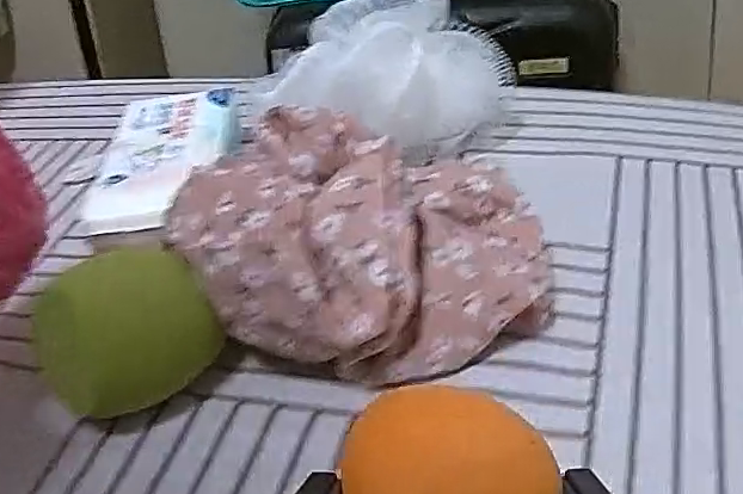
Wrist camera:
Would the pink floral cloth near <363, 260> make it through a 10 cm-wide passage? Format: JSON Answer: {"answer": true}
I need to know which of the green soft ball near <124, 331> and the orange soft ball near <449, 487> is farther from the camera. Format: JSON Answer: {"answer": "green soft ball"}
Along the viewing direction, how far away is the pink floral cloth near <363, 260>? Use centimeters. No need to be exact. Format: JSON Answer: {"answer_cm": 20}
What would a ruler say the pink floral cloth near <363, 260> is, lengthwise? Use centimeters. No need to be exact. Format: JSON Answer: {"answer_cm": 10}
